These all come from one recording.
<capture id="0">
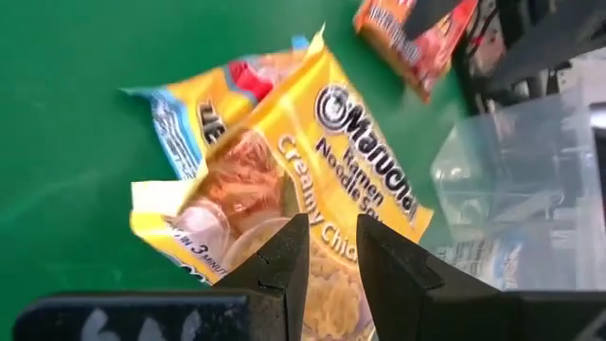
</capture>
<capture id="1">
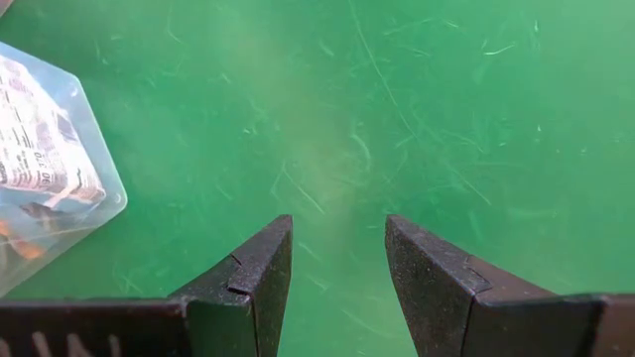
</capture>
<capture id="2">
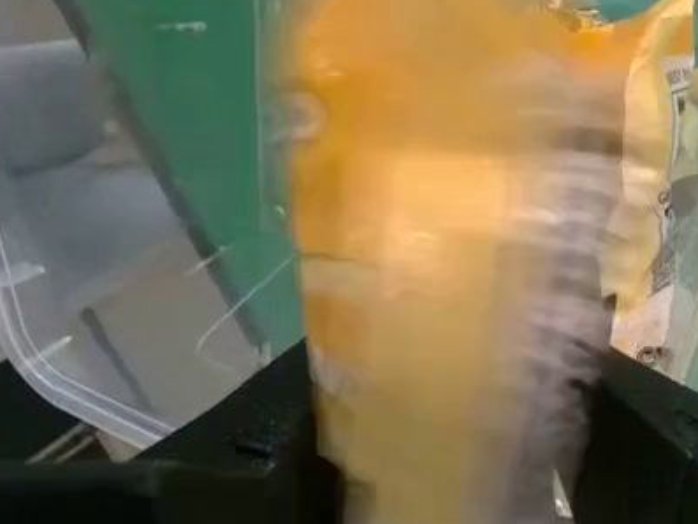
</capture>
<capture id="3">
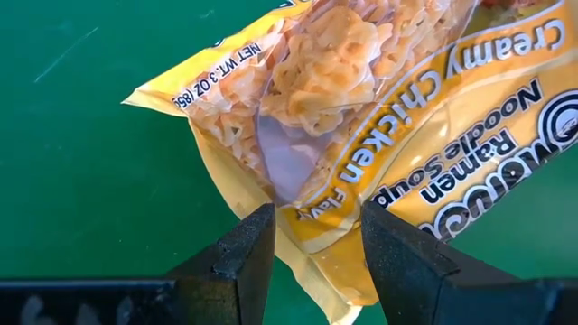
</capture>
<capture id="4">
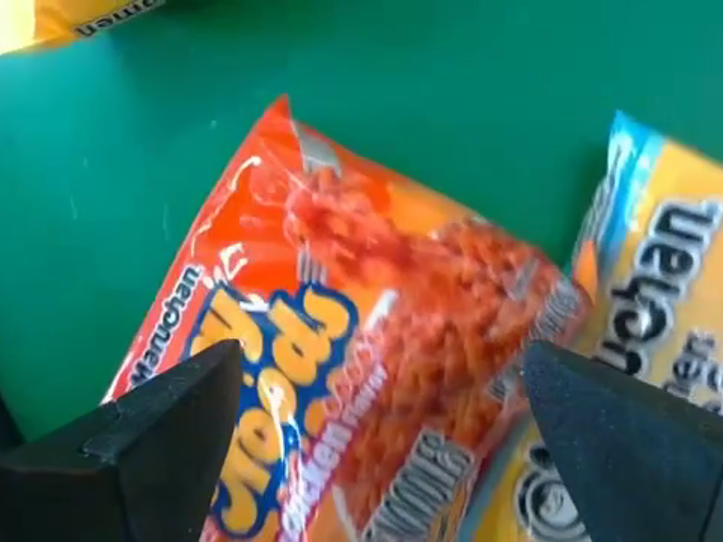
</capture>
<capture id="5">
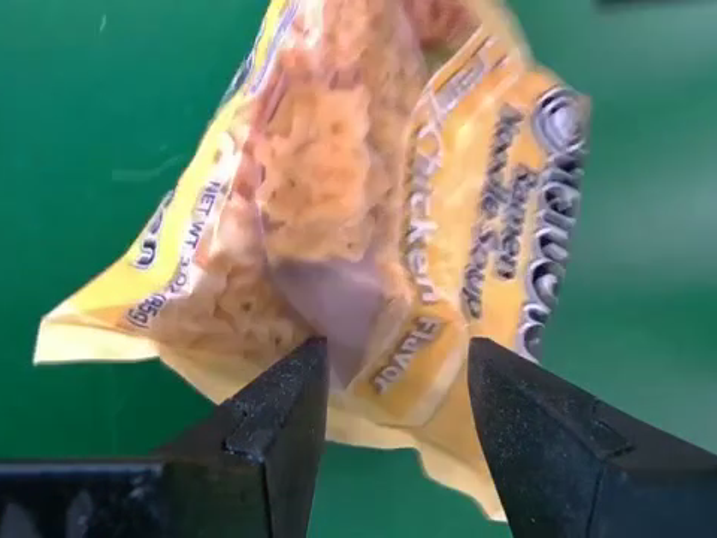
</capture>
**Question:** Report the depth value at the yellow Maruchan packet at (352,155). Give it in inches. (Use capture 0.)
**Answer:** 5.8

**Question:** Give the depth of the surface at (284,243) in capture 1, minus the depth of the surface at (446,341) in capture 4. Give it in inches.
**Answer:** -1.4

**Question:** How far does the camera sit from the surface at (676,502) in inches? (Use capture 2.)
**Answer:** 2.4

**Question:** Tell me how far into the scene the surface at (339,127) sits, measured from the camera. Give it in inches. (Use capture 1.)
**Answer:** 9.1

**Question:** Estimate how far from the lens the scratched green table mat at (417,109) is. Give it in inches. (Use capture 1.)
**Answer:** 8.5

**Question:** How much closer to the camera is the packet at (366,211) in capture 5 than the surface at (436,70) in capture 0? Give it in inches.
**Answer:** 8.1

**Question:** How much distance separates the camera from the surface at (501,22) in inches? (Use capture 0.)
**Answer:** 16.9

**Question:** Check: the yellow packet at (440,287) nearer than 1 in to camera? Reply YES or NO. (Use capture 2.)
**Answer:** NO.

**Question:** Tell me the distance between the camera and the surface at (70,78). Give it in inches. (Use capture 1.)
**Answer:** 12.2

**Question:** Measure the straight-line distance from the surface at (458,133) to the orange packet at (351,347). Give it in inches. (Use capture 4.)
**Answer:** 3.4

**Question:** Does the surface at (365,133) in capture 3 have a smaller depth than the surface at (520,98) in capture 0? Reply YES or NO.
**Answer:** YES.

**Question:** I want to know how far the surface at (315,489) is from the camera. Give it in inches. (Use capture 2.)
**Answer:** 2.9

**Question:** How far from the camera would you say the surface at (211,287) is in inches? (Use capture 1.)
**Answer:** 2.4

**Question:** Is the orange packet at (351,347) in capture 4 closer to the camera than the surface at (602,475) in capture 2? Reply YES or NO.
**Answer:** NO.

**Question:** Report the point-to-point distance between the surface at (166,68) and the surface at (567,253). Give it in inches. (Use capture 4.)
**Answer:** 6.3

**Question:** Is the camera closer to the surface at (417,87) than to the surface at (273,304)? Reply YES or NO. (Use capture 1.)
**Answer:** NO.

